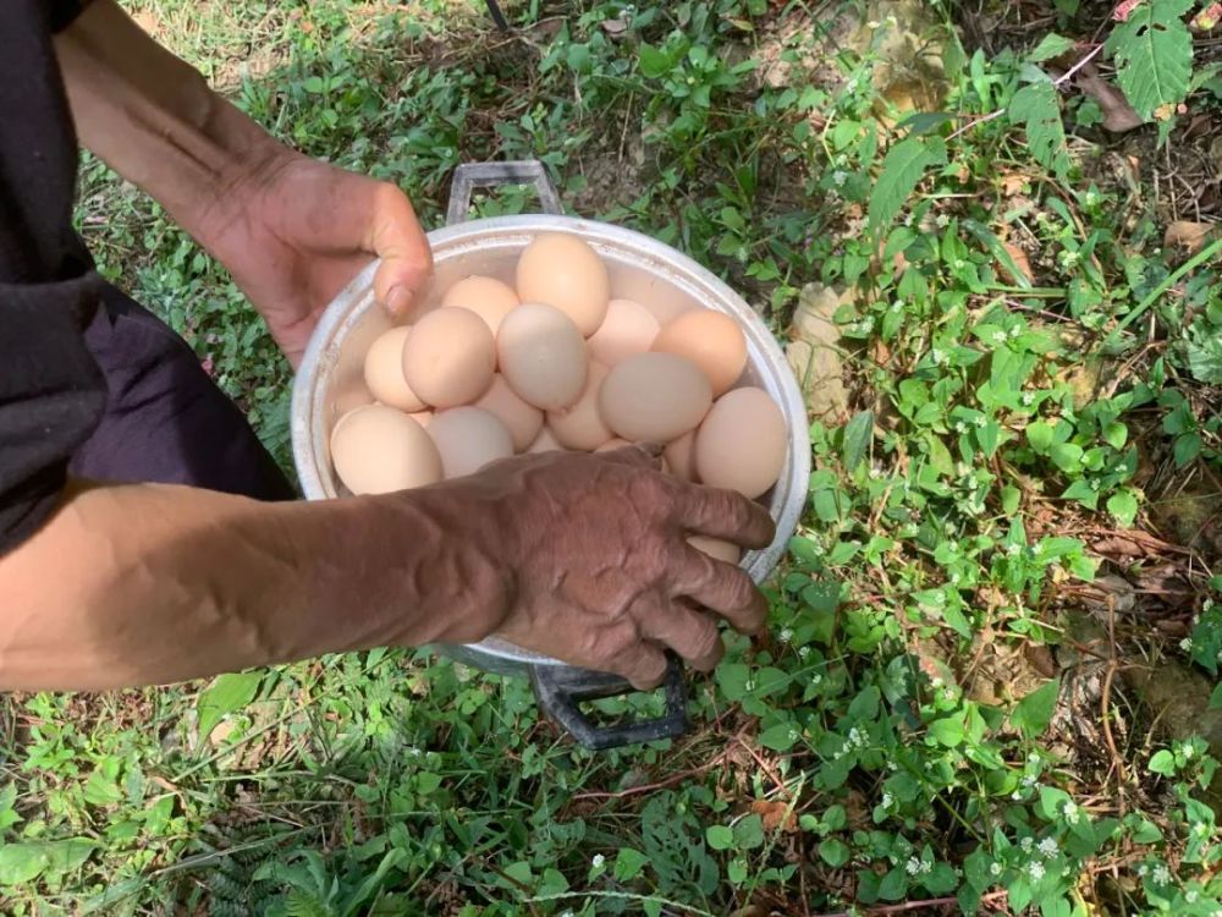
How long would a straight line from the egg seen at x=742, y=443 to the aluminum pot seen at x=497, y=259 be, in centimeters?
17.8 centimetres

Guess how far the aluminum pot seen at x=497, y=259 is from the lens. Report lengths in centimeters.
78.8 centimetres

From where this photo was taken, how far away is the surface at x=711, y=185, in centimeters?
95.4 centimetres

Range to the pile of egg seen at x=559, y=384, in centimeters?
72.9 centimetres

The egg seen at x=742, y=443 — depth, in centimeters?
70.7 centimetres

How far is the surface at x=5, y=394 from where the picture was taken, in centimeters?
48.2 centimetres

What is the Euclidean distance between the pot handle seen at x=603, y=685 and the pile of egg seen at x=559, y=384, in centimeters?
14.9 centimetres

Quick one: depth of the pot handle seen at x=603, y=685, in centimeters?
70.2 centimetres

